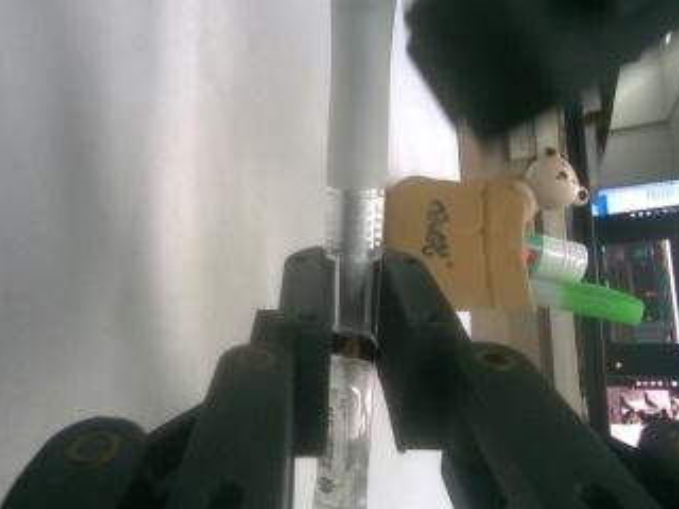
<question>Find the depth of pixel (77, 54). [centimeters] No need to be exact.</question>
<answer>approximately 10 cm</answer>
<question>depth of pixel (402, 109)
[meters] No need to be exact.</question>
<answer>approximately 0.33 m</answer>
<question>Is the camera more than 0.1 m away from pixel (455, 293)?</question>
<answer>yes</answer>
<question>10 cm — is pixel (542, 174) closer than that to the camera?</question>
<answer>no</answer>
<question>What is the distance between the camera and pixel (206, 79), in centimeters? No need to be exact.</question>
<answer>approximately 14 cm</answer>
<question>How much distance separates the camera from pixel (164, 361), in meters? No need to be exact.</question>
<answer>approximately 0.12 m</answer>
